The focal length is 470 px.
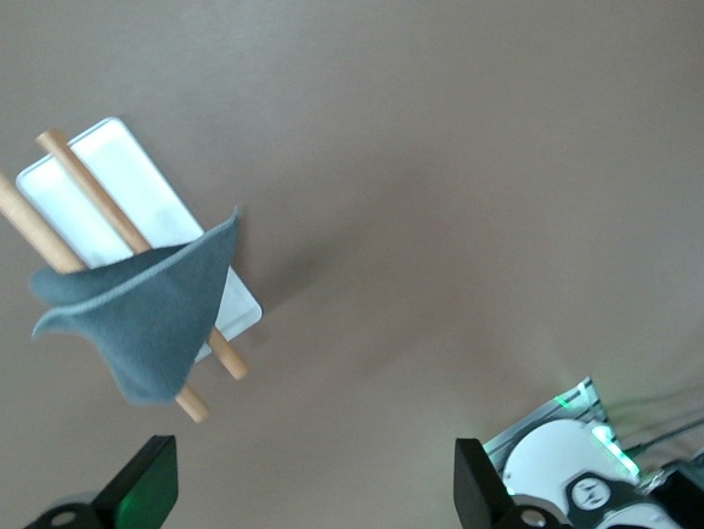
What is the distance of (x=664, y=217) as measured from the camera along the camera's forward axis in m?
0.595

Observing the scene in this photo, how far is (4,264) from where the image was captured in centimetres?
43.6

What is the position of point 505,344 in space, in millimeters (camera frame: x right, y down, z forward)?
(193, 101, 593)

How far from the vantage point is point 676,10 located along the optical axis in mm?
522

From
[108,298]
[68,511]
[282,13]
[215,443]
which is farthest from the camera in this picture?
[215,443]

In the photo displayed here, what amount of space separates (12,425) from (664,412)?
844 millimetres

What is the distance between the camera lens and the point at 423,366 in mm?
574

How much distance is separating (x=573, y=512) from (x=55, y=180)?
2.120 ft

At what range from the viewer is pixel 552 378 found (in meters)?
0.626

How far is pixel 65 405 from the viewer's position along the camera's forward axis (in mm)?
486

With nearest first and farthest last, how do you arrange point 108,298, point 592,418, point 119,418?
point 108,298 → point 119,418 → point 592,418

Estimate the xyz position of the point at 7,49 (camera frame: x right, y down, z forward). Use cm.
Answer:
(-29.0, -18.2, 39.3)

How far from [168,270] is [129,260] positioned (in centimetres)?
2.9

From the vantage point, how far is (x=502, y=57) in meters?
0.492

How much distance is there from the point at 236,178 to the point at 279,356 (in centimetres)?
20.2

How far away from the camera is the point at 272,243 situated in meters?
0.490

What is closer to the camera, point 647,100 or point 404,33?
point 404,33

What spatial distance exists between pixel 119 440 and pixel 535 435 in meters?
0.517

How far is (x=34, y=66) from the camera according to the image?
15.77 inches

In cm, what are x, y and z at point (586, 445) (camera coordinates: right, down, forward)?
(30.8, 23.8, 61.5)

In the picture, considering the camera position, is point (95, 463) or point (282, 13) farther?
point (95, 463)

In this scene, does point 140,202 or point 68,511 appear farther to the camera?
point 140,202

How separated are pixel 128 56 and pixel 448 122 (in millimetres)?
313
